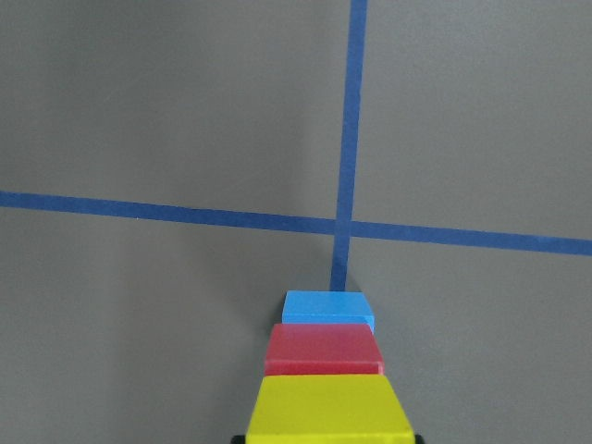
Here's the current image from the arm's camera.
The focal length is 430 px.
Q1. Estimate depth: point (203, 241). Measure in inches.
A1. approx. 10.9 inches

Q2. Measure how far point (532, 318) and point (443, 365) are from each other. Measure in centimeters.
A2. approx. 6.5 centimeters

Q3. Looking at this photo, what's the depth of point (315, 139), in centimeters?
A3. approx. 26.9 centimeters

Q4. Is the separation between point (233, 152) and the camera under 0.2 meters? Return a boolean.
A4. false

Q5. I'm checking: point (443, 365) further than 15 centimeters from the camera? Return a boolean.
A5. true

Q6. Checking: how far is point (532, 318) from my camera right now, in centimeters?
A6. approx. 27.8 centimeters

